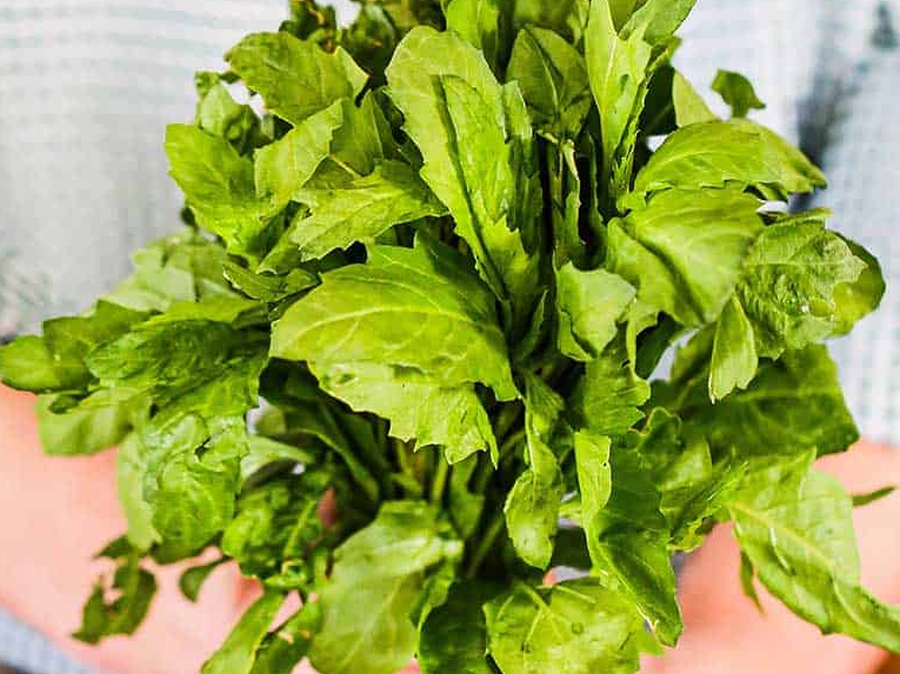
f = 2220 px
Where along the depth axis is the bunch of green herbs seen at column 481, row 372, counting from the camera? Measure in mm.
605mm
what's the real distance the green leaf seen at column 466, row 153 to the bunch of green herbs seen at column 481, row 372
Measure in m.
0.06m
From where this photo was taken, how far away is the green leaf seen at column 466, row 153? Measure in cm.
60cm
